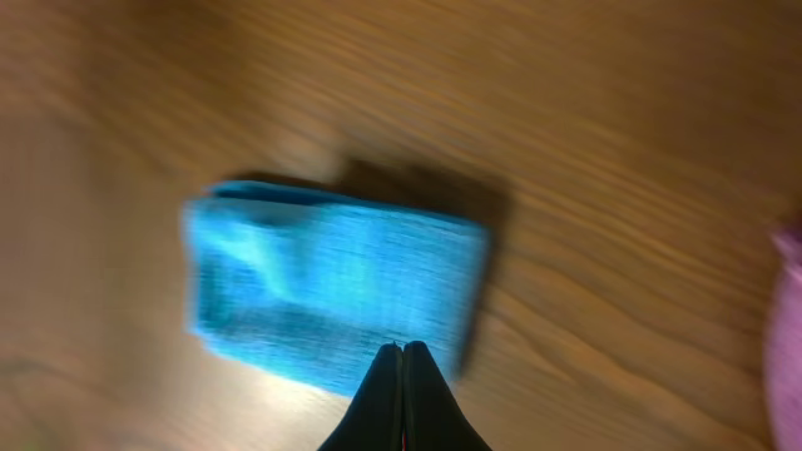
> The cloth — how long is it? No need to be exact.
17 centimetres
> Can the hand, opened 30 centimetres, get around the cloth? True or false?
true
> Report the depth value at the cloth. No need to be exact.
22 centimetres
